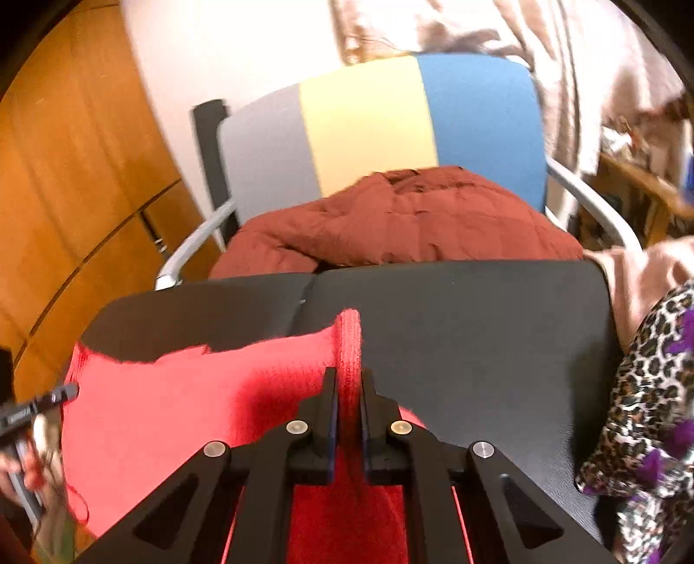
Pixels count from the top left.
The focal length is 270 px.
the point at (x=425, y=411) distance to camera (centimetres):
21.2
closer: the point at (x=265, y=446) or the point at (x=405, y=318):
point at (x=265, y=446)
the point at (x=242, y=255) depth from viewpoint (centimetres):
63.2
